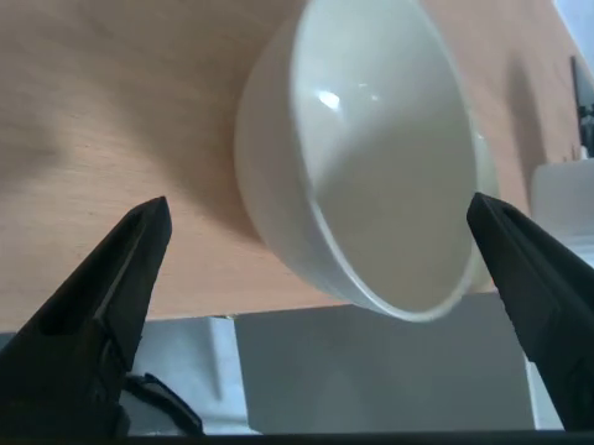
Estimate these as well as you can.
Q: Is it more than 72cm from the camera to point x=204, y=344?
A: Yes.
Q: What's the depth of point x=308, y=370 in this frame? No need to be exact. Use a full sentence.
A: From where the picture was taken, point x=308, y=370 is about 81cm away.
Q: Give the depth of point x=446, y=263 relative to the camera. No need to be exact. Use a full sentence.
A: Point x=446, y=263 is at a depth of 18cm.
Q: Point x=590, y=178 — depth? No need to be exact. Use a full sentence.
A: Point x=590, y=178 has a depth from the camera of 50cm.
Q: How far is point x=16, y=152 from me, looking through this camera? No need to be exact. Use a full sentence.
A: In this image, the depth of point x=16, y=152 is roughly 12cm.
